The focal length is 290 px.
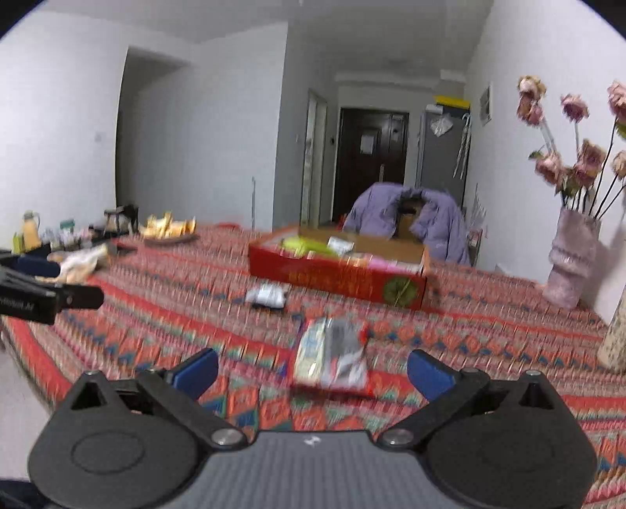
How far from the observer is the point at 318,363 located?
11.65 inches

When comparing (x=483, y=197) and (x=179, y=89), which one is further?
(x=179, y=89)

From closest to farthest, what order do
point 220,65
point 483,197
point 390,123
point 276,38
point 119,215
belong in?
point 483,197 → point 119,215 → point 276,38 → point 220,65 → point 390,123

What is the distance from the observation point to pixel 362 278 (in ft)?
1.558

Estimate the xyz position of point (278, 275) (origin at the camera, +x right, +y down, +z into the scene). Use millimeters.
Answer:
(-68, -14, 535)

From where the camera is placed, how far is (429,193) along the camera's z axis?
50.08 inches

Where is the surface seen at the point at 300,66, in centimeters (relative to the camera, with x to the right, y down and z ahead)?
(-17.2, -258.5, 277.1)

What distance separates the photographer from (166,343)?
1.101 feet

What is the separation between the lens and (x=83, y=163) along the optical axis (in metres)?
1.929

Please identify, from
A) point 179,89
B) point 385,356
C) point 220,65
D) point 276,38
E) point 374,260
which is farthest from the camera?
point 179,89

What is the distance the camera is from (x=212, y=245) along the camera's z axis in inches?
29.77

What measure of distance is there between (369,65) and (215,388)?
4.772 m

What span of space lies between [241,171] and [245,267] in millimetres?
2755

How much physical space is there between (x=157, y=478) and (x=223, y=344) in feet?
1.077

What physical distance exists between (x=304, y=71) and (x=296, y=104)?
519 mm

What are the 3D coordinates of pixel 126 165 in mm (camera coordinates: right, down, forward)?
(-2893, -1805, 3512)

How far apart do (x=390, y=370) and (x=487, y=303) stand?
332 mm

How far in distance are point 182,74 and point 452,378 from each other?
4209mm

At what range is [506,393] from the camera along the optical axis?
0.233 feet

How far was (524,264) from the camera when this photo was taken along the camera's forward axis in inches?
41.73

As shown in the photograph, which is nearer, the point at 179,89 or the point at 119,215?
the point at 119,215

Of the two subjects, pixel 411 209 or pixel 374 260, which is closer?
pixel 374 260

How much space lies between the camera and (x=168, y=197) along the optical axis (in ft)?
11.264
